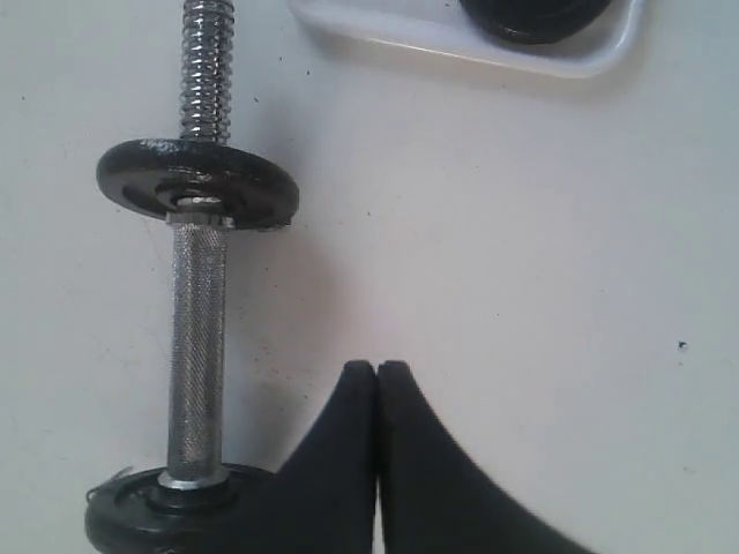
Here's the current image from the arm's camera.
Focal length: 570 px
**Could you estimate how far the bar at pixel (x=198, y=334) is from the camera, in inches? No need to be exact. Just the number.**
10

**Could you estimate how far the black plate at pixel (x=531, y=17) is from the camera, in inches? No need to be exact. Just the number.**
12

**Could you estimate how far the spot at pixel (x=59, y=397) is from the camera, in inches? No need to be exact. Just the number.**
13

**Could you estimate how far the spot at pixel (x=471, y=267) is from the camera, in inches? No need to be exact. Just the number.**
12

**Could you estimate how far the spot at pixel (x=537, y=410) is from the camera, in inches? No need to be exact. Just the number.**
12

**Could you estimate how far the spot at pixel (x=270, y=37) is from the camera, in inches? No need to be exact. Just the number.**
13

